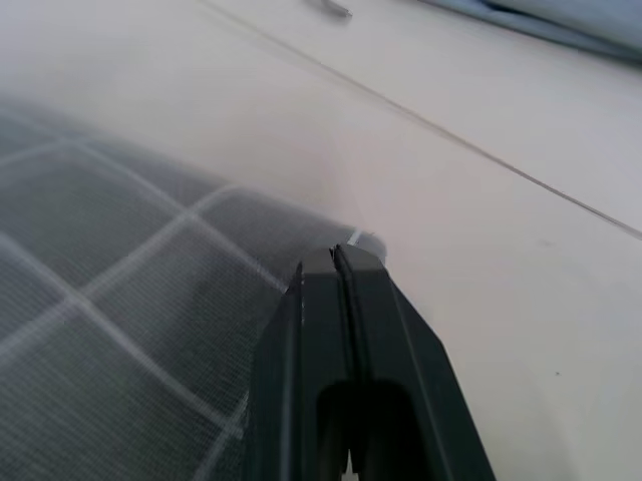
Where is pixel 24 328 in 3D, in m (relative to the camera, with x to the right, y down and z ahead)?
(-0.061, 0.018, 0.082)

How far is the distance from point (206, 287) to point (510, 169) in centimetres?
17.4

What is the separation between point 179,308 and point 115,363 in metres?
0.02

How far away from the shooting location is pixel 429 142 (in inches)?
8.44

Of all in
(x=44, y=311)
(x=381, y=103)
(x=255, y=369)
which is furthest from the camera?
(x=381, y=103)

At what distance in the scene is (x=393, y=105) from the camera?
23.9 centimetres

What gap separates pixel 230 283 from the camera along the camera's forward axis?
0.10 meters

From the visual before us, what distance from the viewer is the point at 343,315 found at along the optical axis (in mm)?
66

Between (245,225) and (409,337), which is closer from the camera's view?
(409,337)

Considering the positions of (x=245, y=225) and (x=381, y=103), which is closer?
(x=245, y=225)

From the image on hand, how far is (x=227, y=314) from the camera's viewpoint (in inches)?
3.64

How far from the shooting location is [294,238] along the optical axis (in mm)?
112

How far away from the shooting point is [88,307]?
0.09m

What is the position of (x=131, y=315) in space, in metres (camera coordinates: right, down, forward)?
(-0.041, 0.017, 0.088)

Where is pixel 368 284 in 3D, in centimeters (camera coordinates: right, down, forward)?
(0.9, 0.8, 7.0)

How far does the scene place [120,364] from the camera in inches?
3.16

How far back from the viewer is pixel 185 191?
0.396ft

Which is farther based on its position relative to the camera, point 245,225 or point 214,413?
point 245,225

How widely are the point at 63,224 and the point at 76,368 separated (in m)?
0.04

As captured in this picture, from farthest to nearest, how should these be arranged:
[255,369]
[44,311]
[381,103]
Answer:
[381,103]
[44,311]
[255,369]

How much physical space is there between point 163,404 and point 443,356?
0.175 feet

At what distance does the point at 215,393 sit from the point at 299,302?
0.03 meters
